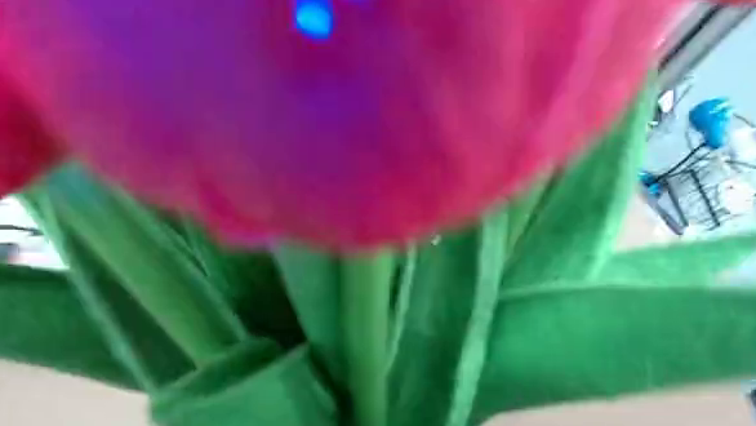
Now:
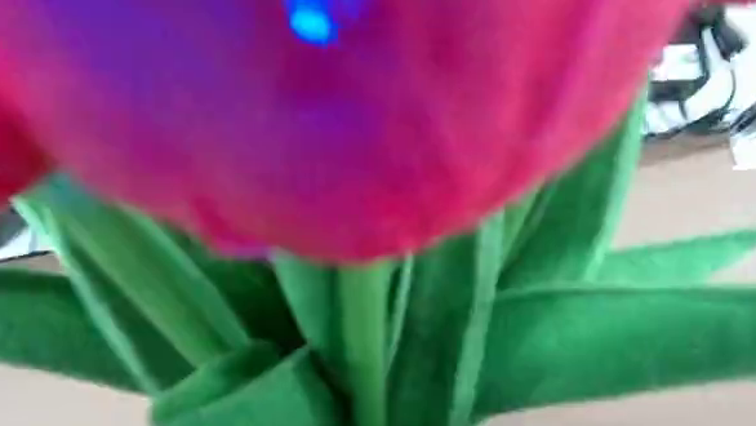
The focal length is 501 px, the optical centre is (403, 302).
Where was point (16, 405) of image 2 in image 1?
out of view
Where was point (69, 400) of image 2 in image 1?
out of view
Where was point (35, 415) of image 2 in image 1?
out of view
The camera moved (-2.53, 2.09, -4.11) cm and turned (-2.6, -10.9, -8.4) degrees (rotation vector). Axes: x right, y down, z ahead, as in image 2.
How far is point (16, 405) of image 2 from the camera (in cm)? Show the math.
Same point in image 1: out of view, so can't triangulate
Depth ≈ 63.9 cm
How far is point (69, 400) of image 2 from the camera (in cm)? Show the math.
Same point in image 1: out of view, so can't triangulate
Depth ≈ 64.2 cm
